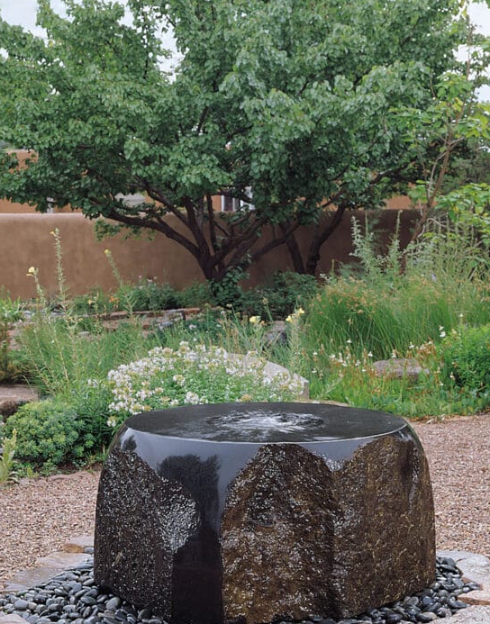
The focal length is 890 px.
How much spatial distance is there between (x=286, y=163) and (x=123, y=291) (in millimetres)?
2985

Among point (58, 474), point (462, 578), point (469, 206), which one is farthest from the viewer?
point (469, 206)

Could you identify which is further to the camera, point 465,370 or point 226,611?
point 465,370

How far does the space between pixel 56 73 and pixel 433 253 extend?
4.83 metres

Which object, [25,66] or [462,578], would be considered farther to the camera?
[25,66]

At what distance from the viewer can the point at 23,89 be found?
10.5 meters

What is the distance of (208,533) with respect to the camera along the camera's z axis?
2872mm

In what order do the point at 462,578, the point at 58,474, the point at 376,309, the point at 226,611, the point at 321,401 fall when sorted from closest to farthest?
the point at 226,611, the point at 462,578, the point at 58,474, the point at 321,401, the point at 376,309

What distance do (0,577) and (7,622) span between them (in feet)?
1.93

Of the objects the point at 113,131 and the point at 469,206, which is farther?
the point at 469,206

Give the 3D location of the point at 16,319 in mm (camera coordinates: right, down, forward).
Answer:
(-2593, 82, 10075)

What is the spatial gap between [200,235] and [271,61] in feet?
9.49

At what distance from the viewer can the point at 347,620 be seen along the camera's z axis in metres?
2.98

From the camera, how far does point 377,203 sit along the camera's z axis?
43.3 ft

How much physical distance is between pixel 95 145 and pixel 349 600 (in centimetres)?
813

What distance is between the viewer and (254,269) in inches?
571

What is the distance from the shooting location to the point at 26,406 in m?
5.96

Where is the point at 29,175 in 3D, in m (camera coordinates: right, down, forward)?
(-2.56, -1.62, 10.55)

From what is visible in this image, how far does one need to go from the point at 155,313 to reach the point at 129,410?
246 inches

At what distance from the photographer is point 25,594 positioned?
10.7ft

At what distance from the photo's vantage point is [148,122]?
32.6ft

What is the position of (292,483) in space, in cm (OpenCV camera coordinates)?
(16, 57, 291)

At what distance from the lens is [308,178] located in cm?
1084
